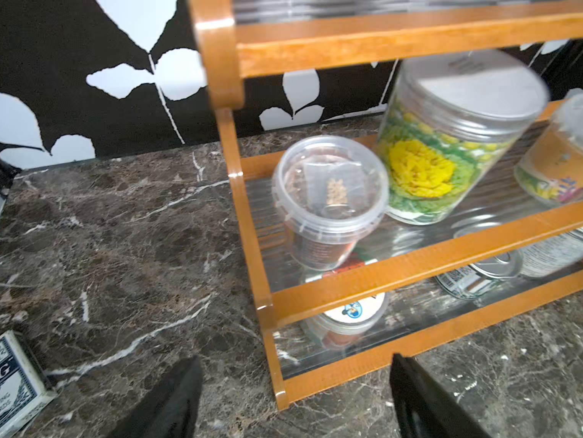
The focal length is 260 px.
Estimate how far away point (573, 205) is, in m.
0.229
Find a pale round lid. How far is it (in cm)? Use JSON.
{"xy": [484, 82], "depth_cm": 15.0}
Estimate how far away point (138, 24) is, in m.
0.350
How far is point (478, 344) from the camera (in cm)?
31.6
